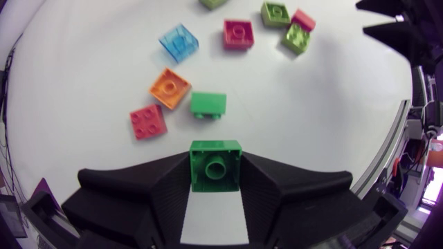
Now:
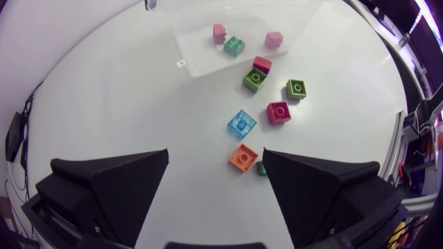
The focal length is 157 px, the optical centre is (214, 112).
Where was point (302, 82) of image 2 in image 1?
[283, 7]
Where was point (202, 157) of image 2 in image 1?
[128, 84]
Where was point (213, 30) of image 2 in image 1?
out of view
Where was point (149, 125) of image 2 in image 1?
[88, 50]
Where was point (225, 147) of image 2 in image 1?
[157, 73]
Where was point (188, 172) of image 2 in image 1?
[112, 102]
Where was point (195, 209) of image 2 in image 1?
[116, 150]
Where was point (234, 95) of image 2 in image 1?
[183, 11]
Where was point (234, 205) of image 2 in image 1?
[158, 153]
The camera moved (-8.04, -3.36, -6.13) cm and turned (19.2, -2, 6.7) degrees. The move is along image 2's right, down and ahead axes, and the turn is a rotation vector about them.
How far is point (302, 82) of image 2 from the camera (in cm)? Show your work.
Match in image 1: (283, 7)
Lens distortion: too large to triangulate
Depth by eye ≈ 25.8 cm
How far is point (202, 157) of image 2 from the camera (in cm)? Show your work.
Match in image 1: (128, 84)
Lens distortion: too large to triangulate
Depth by eye ≈ 23.5 cm
